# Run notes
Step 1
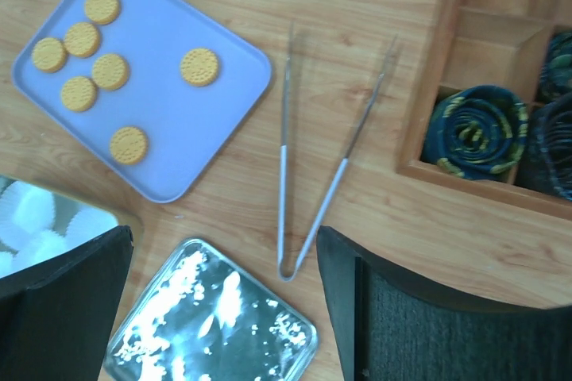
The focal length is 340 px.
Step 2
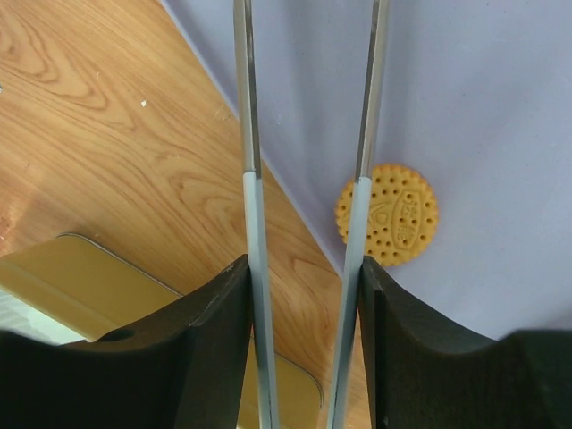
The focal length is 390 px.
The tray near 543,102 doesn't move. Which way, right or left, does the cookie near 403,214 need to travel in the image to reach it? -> right
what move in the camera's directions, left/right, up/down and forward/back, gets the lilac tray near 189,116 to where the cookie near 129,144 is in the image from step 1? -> left by 7.4 centimeters, then down by 3.4 centimeters, then back by 0.3 centimeters
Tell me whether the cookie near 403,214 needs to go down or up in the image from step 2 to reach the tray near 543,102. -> up
